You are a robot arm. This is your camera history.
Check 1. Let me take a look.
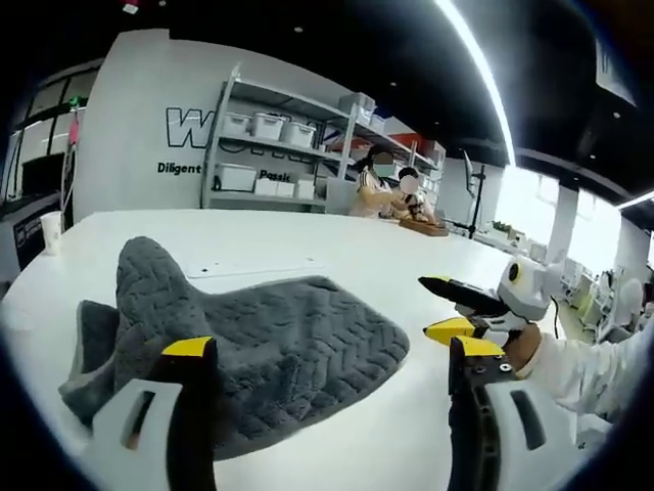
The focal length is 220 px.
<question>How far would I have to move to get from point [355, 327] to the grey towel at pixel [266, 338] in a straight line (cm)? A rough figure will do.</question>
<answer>10</answer>
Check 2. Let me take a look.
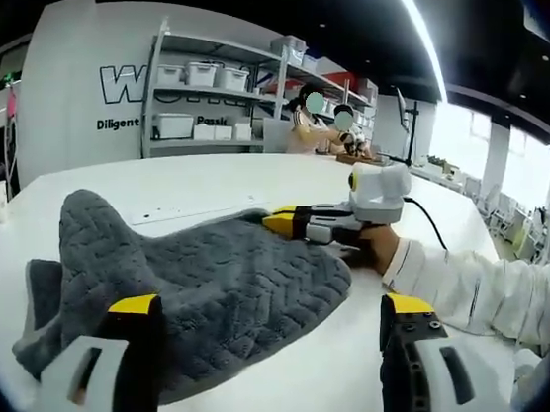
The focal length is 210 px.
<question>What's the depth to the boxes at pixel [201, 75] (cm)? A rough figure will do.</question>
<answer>166</answer>
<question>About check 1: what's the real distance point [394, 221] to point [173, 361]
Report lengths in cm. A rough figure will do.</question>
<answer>159</answer>
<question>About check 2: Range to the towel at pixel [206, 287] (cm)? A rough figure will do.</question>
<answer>16</answer>
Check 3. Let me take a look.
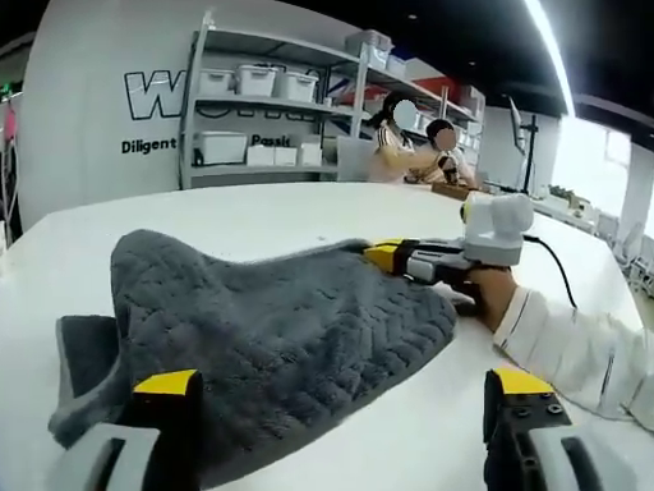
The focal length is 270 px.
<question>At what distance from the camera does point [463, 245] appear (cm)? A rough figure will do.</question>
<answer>25</answer>
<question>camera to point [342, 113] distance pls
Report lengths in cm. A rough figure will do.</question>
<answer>233</answer>
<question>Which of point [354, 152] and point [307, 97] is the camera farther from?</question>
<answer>point [307, 97]</answer>
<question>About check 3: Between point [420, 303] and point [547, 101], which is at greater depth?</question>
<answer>point [547, 101]</answer>
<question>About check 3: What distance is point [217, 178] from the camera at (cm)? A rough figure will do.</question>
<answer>239</answer>
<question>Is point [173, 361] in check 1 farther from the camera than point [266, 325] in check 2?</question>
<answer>No</answer>
